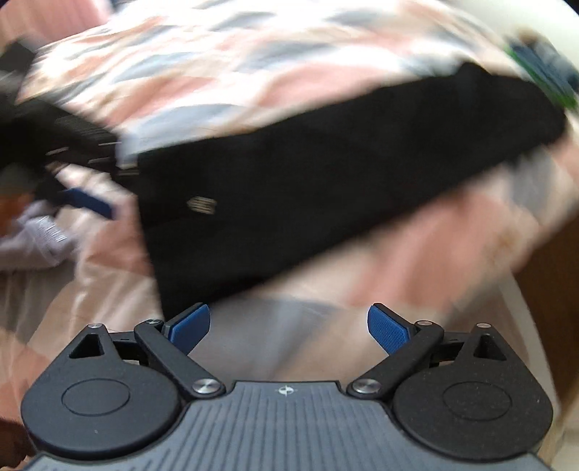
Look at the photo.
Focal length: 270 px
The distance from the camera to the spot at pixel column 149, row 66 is 0.393m.
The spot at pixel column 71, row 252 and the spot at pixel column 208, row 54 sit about 0.419m from each other.
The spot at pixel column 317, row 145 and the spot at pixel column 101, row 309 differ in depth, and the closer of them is the spot at pixel column 101, row 309.
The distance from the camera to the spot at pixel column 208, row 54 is 0.406m.
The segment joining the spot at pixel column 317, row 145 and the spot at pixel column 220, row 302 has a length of 0.171m.
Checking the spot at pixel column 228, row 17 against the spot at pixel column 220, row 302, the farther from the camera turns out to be the spot at pixel column 228, row 17.
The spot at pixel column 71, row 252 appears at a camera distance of 0.217m.
